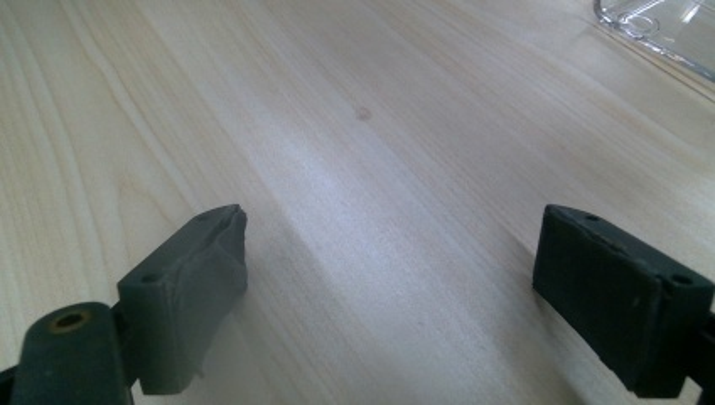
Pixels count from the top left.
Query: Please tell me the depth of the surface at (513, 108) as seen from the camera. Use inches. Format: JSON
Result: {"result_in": 5.1}
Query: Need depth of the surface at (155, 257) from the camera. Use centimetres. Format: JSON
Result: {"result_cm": 6.1}
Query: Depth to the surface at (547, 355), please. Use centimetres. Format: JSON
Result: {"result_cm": 9.1}
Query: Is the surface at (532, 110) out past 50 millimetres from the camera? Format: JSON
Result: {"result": true}
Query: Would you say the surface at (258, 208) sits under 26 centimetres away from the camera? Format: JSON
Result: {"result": true}
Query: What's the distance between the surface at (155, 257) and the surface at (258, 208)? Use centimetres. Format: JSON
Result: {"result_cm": 5.2}
